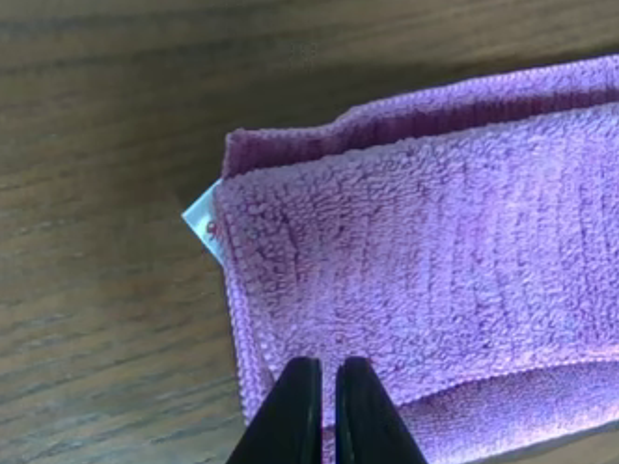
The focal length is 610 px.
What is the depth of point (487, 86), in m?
0.193
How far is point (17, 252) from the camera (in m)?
0.167
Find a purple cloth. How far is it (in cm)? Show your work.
Position in the image: (601, 235)
Opposite edges: (553, 67), (618, 417)
Span in pixels = √((618 − 553)² + (417 − 67)²) = 356 px
True span ≈ 11.2 cm
Depth = focal length × true span / span in pixels = 610 × 11.2 / 356 = 19.2 cm
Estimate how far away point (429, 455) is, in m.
0.173
